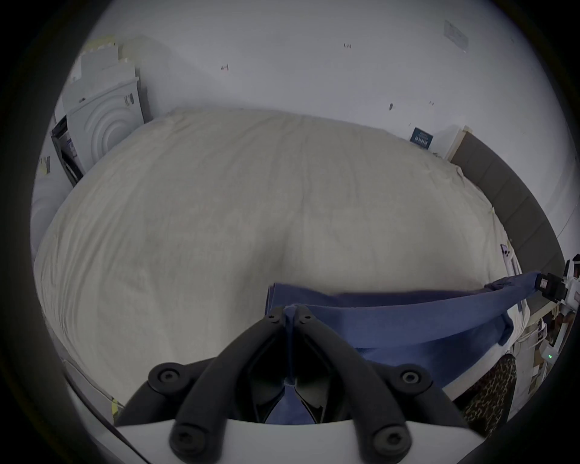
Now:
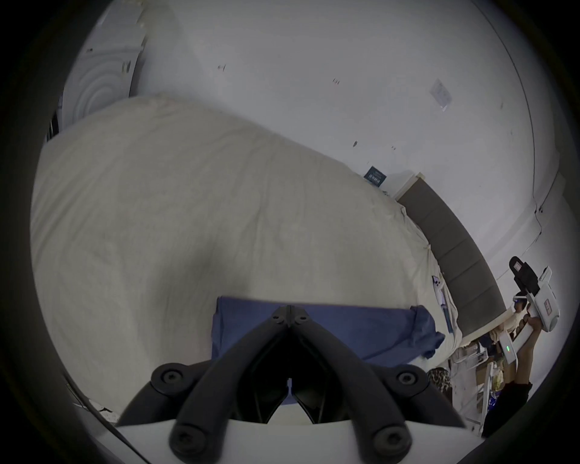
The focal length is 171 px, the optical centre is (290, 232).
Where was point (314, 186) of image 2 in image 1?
[360, 160]
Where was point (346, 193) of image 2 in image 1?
[397, 162]
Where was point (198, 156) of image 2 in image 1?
[225, 158]
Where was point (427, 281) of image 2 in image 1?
[497, 252]
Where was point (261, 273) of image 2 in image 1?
[314, 275]
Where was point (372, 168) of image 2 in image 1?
[416, 129]
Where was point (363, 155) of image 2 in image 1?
[401, 117]
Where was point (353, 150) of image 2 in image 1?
[390, 114]
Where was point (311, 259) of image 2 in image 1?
[373, 247]
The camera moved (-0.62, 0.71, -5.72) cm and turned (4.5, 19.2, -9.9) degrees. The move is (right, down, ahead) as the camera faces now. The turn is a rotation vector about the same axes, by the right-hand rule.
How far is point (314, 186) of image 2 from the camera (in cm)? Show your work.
Match in image 1: (360, 160)
Lens distortion: too large to triangulate
Depth by eye ≈ 59.0 cm
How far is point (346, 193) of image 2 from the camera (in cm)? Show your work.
Match in image 1: (397, 162)
Lens distortion: too large to triangulate
Depth by eye ≈ 70.9 cm
